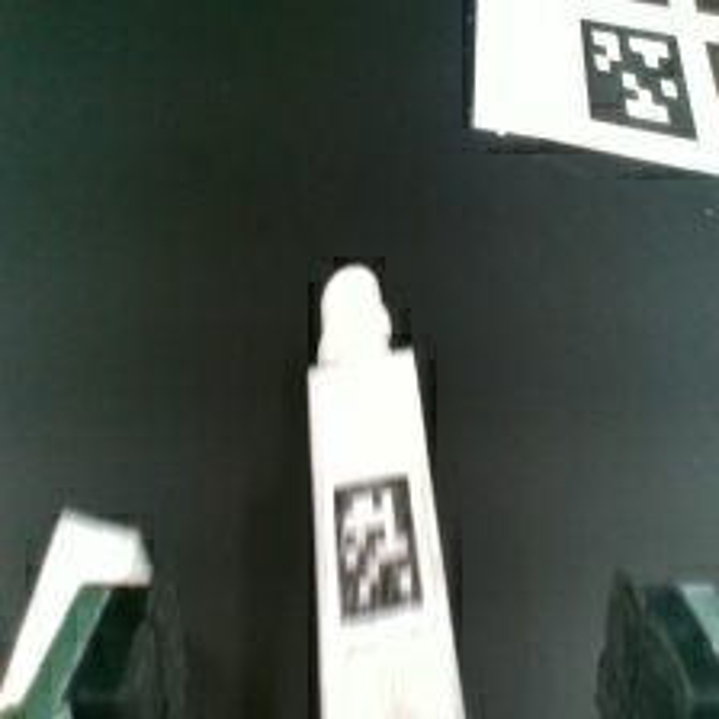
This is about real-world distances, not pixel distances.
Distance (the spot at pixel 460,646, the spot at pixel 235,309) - 105 mm
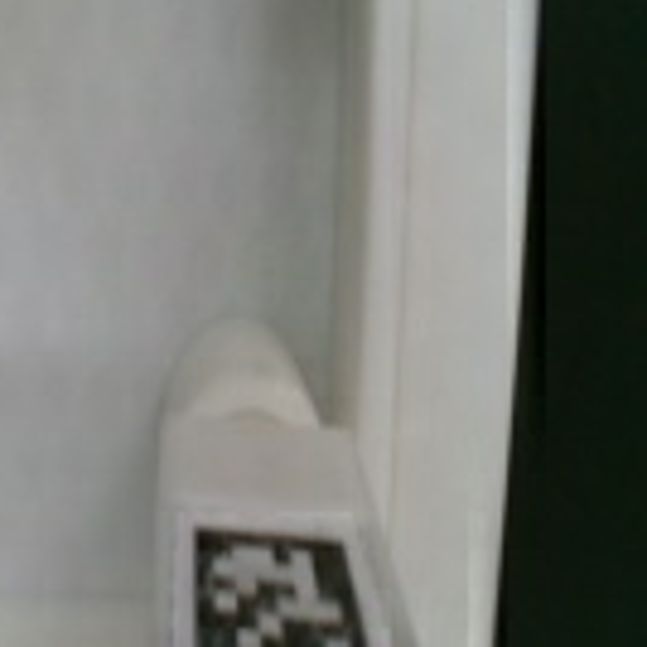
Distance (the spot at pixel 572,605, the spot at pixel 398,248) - 76 mm
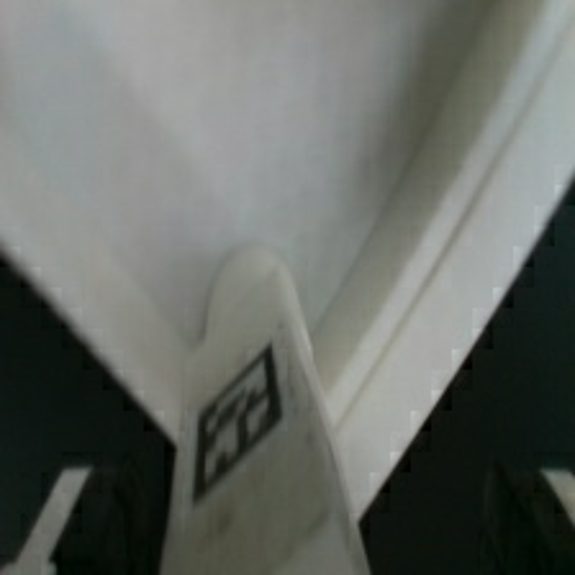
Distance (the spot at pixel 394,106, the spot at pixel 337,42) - 24 mm
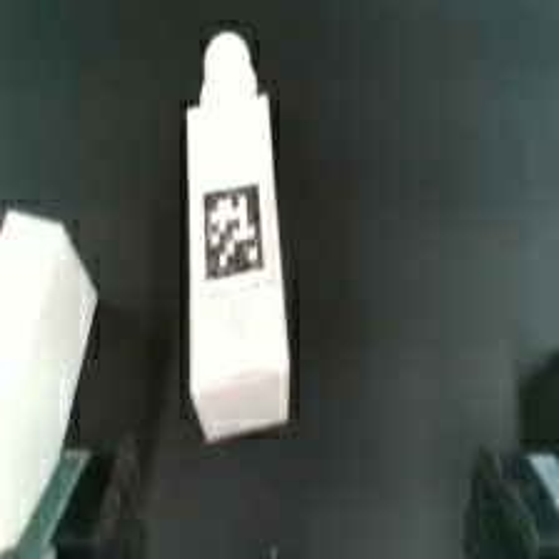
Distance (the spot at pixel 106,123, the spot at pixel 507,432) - 185 mm
